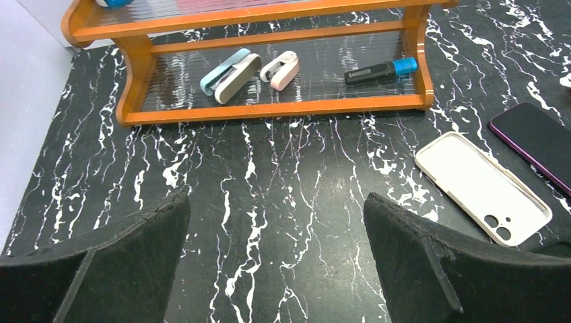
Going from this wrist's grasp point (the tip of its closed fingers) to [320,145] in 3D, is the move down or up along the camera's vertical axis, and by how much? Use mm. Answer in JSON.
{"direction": "up", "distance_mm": 46}

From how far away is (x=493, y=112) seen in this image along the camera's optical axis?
412mm

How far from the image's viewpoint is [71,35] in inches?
14.79

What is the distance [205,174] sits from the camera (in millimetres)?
437

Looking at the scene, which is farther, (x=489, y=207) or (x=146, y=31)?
(x=146, y=31)

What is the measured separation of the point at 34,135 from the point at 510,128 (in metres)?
0.779

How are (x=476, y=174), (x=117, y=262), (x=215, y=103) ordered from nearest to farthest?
(x=117, y=262), (x=476, y=174), (x=215, y=103)

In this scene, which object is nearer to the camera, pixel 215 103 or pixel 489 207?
pixel 489 207

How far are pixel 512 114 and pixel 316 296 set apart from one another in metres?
0.364

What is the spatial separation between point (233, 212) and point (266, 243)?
0.211 ft

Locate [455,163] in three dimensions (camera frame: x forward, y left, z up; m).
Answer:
(0.382, -0.232, 0.001)

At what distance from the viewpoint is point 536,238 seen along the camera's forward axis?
329 mm

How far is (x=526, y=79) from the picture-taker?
431mm

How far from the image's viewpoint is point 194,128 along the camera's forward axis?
1.582ft

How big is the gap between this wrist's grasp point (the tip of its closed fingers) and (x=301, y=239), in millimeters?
235

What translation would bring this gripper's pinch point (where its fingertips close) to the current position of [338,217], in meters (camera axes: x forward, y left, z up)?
(0.226, -0.077, -0.051)

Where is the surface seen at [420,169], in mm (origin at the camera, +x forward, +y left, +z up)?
(386, -187, -6)

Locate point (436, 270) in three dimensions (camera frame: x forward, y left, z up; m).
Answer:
(0.080, -0.043, -0.030)

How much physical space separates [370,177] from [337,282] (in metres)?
0.145

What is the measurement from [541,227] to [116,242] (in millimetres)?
432

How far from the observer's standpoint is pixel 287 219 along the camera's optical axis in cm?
38.4

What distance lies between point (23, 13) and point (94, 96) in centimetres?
21.9

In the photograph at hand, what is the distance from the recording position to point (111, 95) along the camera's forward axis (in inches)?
21.70

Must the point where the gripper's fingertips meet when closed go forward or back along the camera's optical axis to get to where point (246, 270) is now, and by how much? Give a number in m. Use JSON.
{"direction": "forward", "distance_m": 0.212}

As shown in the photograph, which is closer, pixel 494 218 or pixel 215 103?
pixel 494 218

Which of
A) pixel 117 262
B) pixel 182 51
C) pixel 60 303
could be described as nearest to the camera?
pixel 60 303

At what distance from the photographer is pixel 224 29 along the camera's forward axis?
1.954 ft
